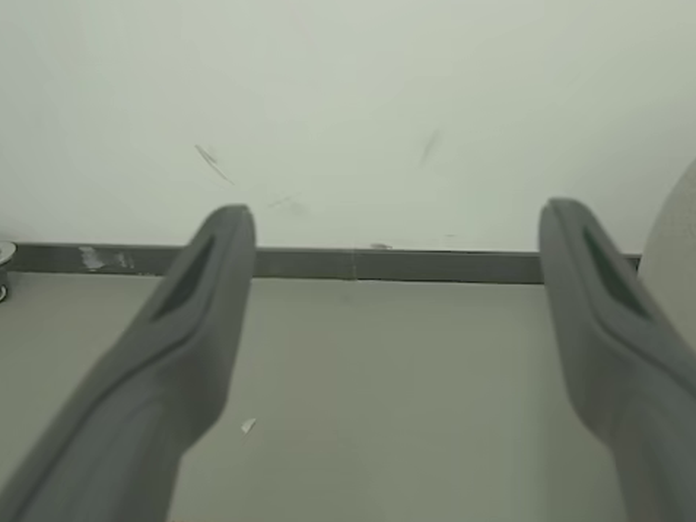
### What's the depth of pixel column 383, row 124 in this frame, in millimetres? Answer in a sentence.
The estimated depth of pixel column 383, row 124 from the camera is 769 mm.

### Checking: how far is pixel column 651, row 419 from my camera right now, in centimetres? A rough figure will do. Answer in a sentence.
Pixel column 651, row 419 has a depth from the camera of 7 cm.

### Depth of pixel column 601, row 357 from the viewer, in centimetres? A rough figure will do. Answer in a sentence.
In this image, the depth of pixel column 601, row 357 is roughly 8 cm.

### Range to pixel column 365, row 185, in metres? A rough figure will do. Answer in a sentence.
From the viewpoint of this photo, pixel column 365, row 185 is 0.82 m away.

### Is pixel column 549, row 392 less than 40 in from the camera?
yes

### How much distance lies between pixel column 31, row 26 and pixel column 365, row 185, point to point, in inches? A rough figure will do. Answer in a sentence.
The vector from pixel column 31, row 26 to pixel column 365, row 185 has a length of 16 in.

